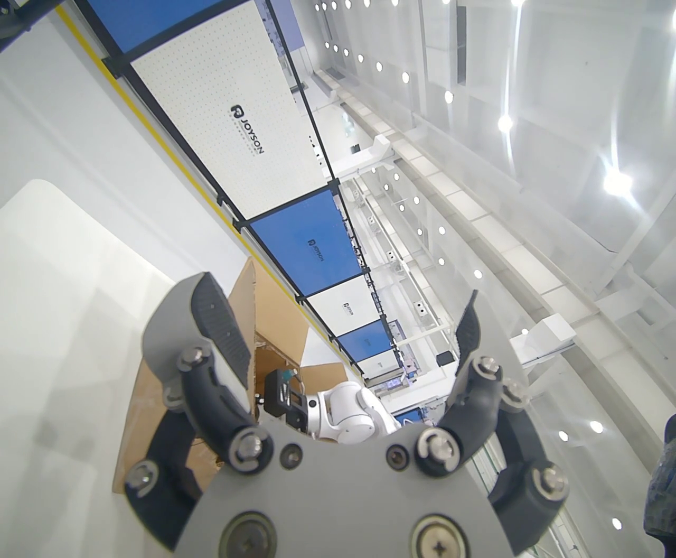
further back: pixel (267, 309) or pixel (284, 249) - pixel (284, 249)
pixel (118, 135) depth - 1.42 m
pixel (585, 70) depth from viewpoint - 3.03 m
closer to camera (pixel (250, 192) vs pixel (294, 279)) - pixel (250, 192)
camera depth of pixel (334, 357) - 4.56 m
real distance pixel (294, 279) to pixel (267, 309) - 2.92 m
